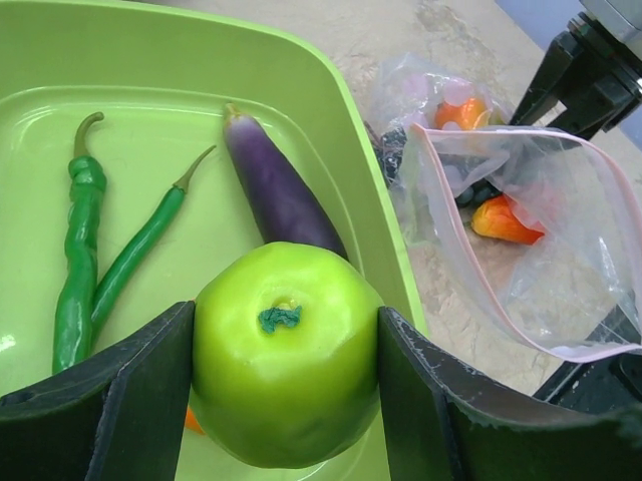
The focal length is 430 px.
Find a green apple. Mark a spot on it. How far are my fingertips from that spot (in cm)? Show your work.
Where the fingertips would meet: at (287, 314), depth: about 14.8 cm
Green apple: at (285, 356), depth: about 12.3 cm
Ahead = object depth - fingertip depth = 12.3 - 14.8 = -2.5 cm
Right of the fingertips: about 0.0 cm
Down from the fingertips: about 0.8 cm
Distance = sqrt(ahead^2 + right^2 + down^2) = sqrt((-2.5)^2 + 0.0^2 + 0.8^2) = 2.6 cm
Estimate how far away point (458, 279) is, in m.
0.220
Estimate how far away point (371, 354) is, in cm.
13.2
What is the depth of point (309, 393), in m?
0.121
